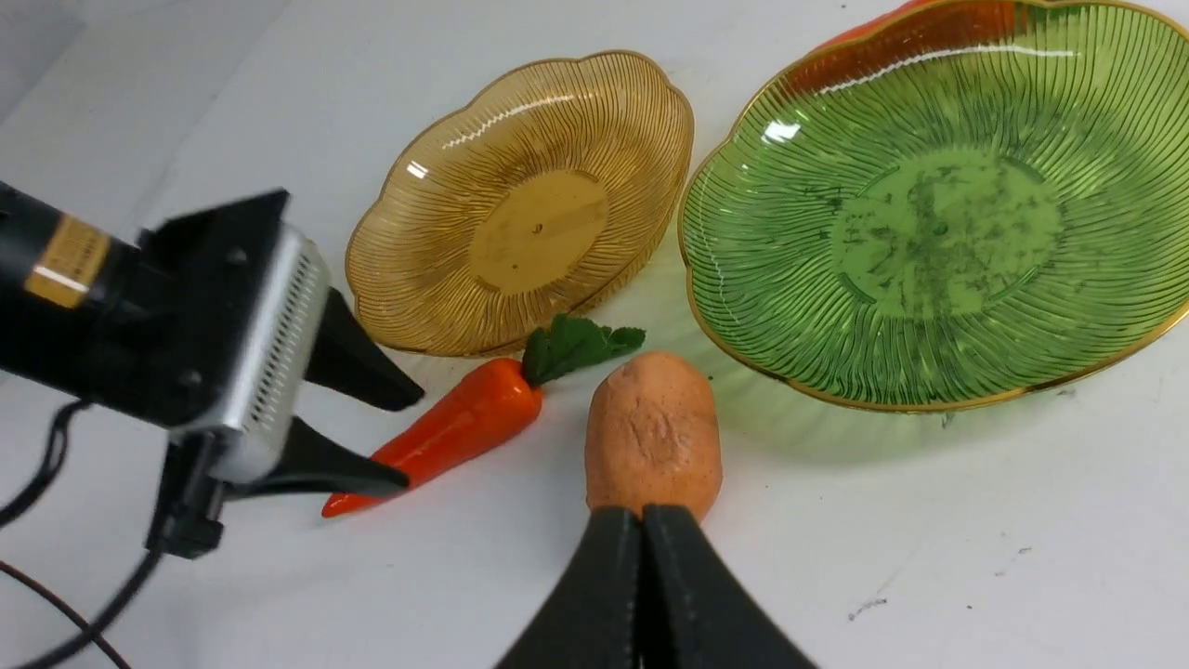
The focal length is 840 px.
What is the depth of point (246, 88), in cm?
92.7
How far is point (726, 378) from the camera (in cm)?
42.9
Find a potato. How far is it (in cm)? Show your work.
Pixel: (654, 452)
Opposite edges: (587, 427), (719, 440)
Size in pixels = √((719 − 587)² + (440 − 427)²) = 133 px
Physical size ≈ 5.9 cm
Depth = focal length × physical size / size in pixels = 840 × 5.9 / 133 = 37.3 cm
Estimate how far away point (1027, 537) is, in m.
0.327
